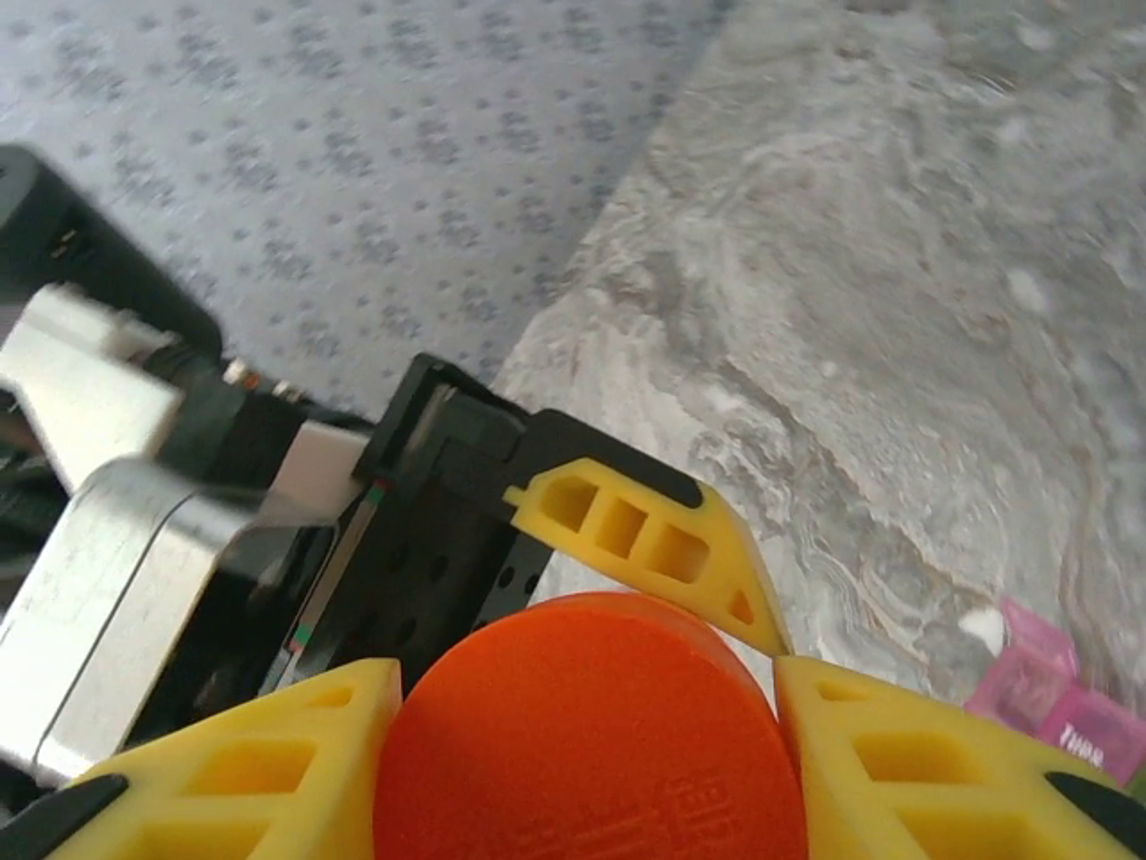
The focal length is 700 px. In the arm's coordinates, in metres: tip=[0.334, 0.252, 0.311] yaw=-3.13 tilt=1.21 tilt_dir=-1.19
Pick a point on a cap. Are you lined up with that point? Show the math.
Cap: at (582, 735)
Where the gripper would land if lowered straight down: (583, 695)
Gap right in the image ~ 0.011 m
Gap up in the image ~ -0.008 m
Image right, in the arm's axes = (cos(yaw), sin(yaw)) = (cos(-3.13), sin(-3.13)) = (-1.000, -0.012)
Image up, in the arm's axes = (-sin(yaw), cos(yaw)) = (0.012, -1.000)
Move = gap right * image right + gap up * image up = 0.011 * (-1.000, -0.012) + (-0.008) * (0.012, -1.000) = (-0.011, 0.008) m
Target = tip + move = (0.334, 0.252) + (-0.011, 0.008) = (0.323, 0.260) m
Length of the move = sqrt((-0.011)**2 + 0.008**2) = 0.014 m
Lined up (within 0.02 m)? 0.014 < 0.02, so yes
